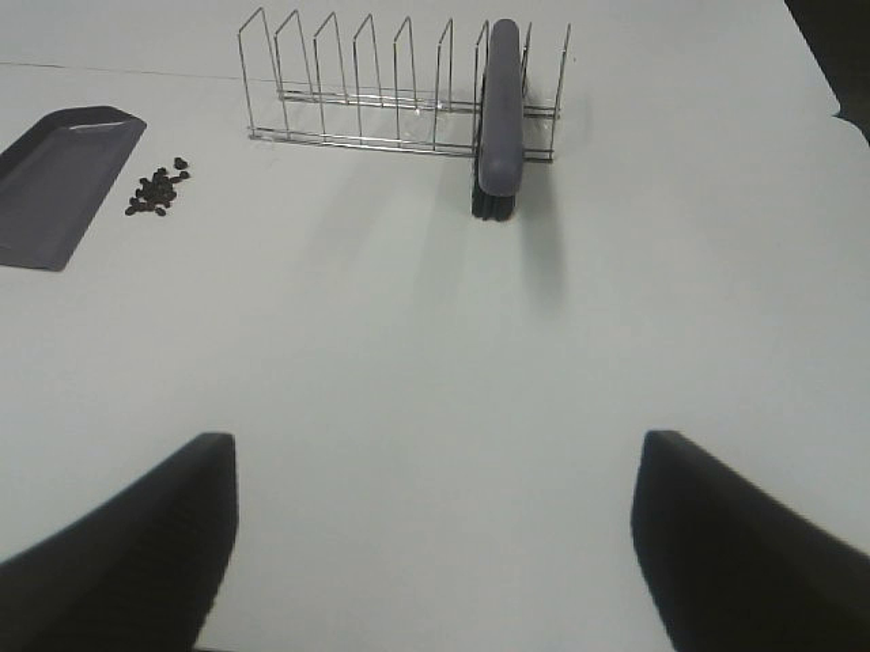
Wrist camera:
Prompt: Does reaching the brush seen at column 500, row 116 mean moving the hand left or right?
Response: Right

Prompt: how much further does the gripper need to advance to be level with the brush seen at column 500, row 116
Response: 359 millimetres

